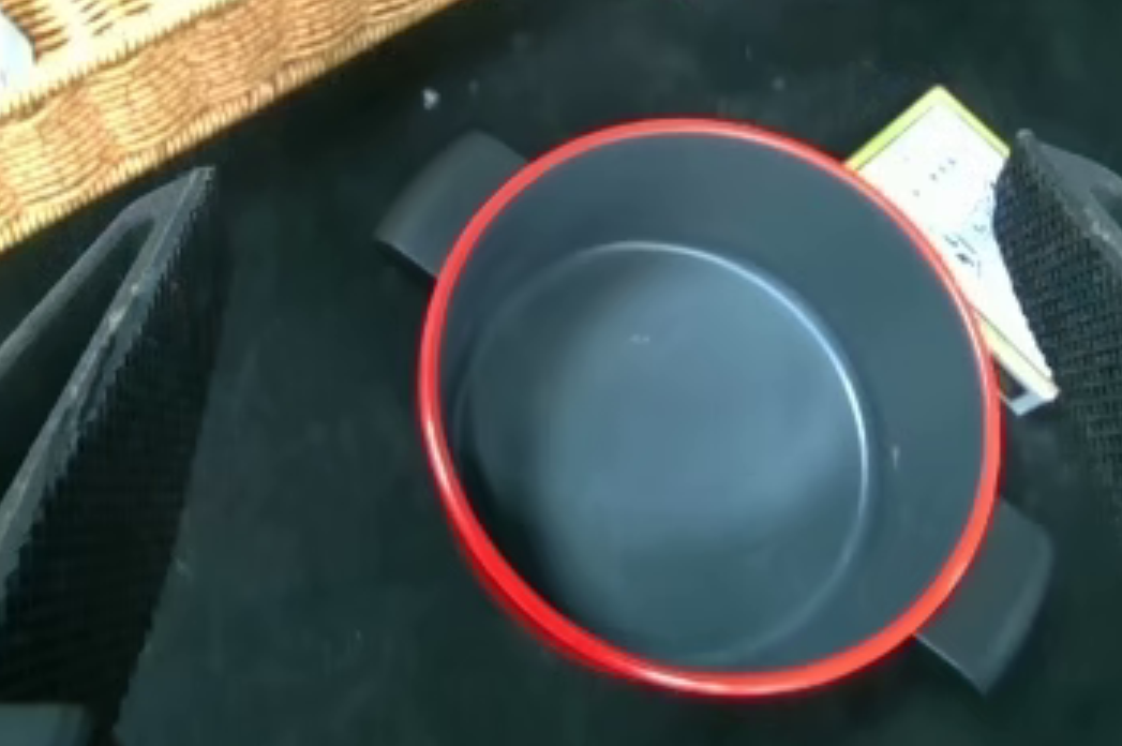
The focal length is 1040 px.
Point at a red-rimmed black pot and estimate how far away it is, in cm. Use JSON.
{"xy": [712, 403], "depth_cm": 32.1}
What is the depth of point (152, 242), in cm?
10.0
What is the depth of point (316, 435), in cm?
30.9
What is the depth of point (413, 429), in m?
0.313
